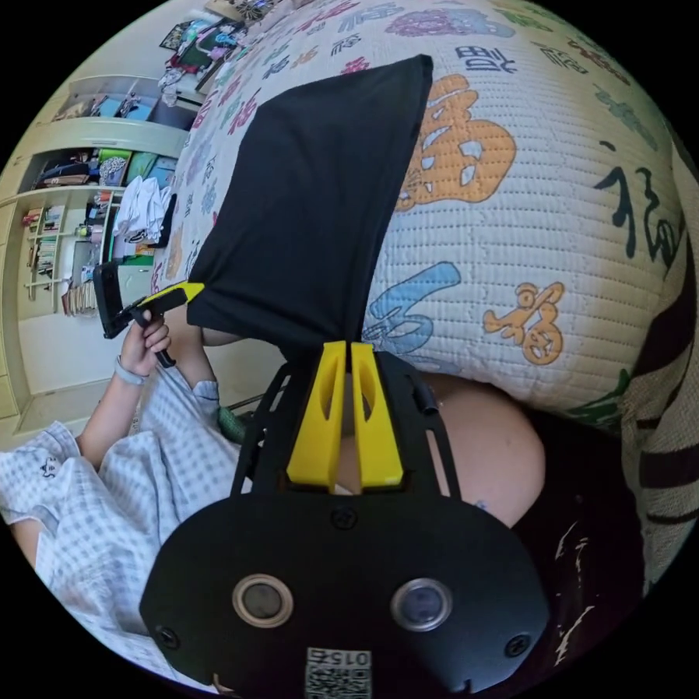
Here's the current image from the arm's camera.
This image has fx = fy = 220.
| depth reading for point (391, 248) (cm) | 14 |
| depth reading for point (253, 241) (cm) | 19 |
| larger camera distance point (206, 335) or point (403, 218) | point (206, 335) |
